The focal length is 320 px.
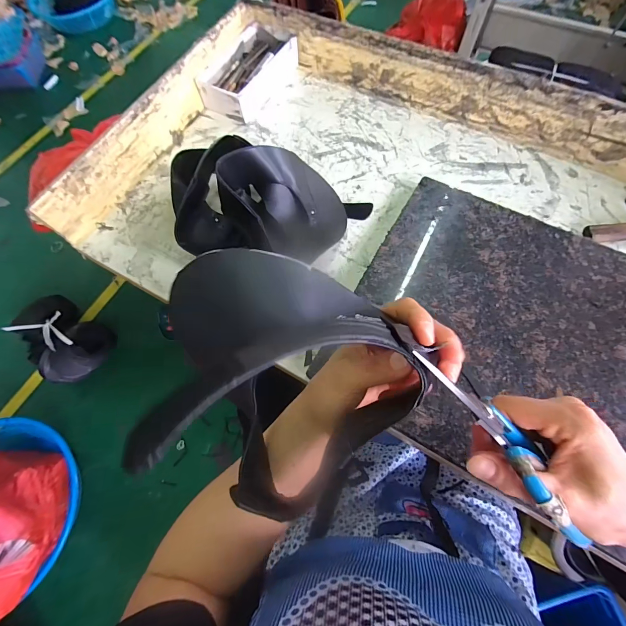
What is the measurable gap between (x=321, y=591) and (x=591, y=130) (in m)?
0.706

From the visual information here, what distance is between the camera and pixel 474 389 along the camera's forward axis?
0.371 meters

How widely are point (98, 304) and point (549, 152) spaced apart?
1664 millimetres

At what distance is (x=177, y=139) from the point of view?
592 mm

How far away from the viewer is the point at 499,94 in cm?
52.7

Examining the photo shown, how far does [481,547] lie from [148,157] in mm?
810

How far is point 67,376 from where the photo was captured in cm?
121.1

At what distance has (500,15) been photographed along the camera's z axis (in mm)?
1748

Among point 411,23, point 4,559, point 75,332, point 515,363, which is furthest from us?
point 411,23

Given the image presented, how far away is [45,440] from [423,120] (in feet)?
5.292

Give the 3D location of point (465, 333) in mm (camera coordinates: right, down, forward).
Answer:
(191, 25, 399)

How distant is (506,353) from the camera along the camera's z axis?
0.388 metres

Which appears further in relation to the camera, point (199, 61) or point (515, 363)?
point (199, 61)

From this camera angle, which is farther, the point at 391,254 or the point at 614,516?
the point at 391,254

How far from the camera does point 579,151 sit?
0.531m

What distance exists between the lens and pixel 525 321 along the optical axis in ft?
1.316

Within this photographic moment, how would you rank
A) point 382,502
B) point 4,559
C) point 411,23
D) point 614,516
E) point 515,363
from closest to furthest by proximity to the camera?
point 614,516 → point 515,363 → point 382,502 → point 4,559 → point 411,23

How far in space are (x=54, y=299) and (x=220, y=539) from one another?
153.0cm

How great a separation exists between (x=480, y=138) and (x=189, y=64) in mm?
524

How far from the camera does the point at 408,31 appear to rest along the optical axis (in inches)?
63.92

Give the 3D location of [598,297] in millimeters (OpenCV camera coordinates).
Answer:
(367, -20, 411)

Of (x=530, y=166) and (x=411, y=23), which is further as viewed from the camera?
(x=411, y=23)

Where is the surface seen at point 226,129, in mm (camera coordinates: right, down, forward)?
(-163, -345, 599)
